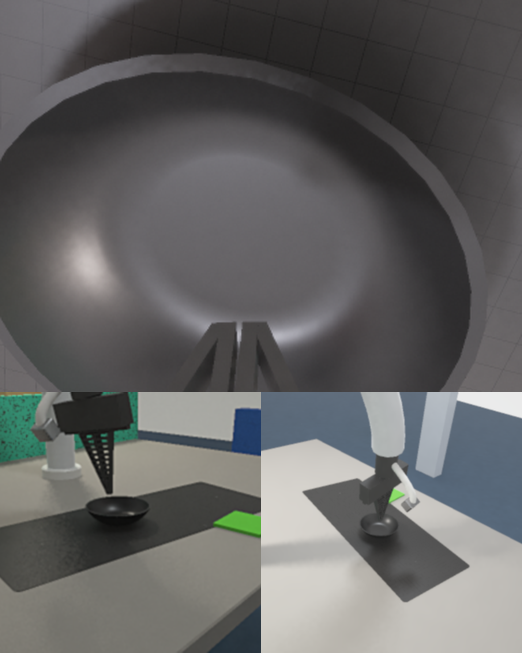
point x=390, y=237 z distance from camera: 15.7 centimeters
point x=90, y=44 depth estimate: 15.4 centimeters
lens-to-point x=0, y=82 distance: 16.2 centimeters
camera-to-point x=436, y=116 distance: 14.9 centimeters
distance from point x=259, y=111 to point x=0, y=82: 5.6 centimeters
